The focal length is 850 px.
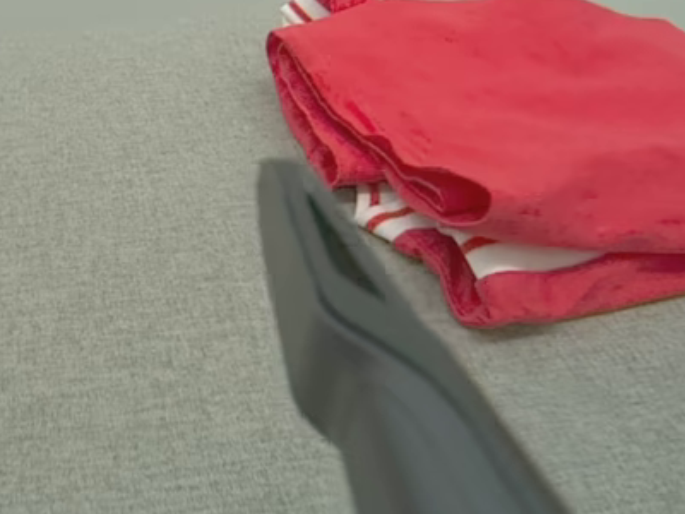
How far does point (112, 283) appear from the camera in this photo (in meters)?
0.282

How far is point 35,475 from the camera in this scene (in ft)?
0.743

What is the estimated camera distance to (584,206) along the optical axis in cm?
29.3

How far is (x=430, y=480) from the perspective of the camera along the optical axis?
0.253 feet

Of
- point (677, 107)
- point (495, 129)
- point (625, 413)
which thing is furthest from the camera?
point (677, 107)

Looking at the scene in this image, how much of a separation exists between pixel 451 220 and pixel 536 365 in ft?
0.157

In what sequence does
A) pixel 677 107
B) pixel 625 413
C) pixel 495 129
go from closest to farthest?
pixel 625 413, pixel 495 129, pixel 677 107

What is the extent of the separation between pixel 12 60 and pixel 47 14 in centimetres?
36.9

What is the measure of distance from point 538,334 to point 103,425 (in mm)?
136

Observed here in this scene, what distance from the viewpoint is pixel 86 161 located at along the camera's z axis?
33.5 centimetres

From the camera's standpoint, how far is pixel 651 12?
96.9 cm

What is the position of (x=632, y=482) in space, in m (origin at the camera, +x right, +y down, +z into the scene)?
(0.071, 0.056, 0.263)

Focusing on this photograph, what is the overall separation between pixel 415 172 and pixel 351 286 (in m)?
0.212

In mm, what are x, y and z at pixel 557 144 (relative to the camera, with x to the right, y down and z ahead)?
(69, -39, 319)

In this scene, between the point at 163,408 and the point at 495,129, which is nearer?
the point at 163,408

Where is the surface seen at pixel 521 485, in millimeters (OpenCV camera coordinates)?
(13, 17, 77)

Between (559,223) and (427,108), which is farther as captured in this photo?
(427,108)

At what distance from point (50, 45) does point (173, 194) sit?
154mm

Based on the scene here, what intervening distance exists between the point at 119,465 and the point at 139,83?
0.214m

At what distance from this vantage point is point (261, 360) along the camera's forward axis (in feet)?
0.884

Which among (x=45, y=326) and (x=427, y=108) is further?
(x=427, y=108)

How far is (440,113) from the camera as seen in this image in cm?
33.8

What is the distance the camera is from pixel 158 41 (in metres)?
0.432
